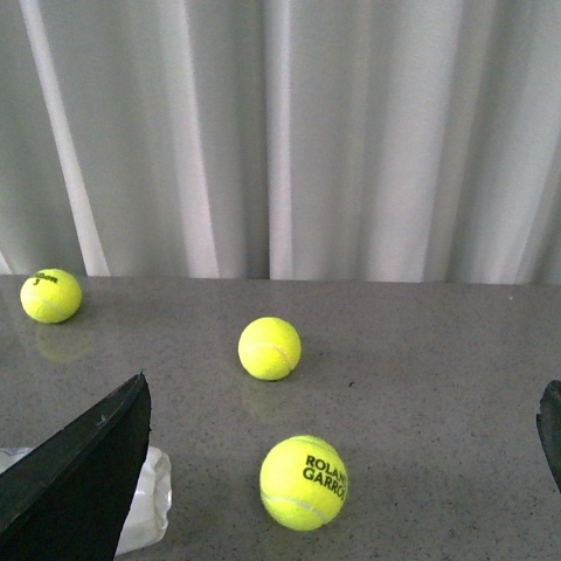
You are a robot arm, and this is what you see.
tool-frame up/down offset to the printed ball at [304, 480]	21.6 cm down
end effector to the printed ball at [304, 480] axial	14.1 cm
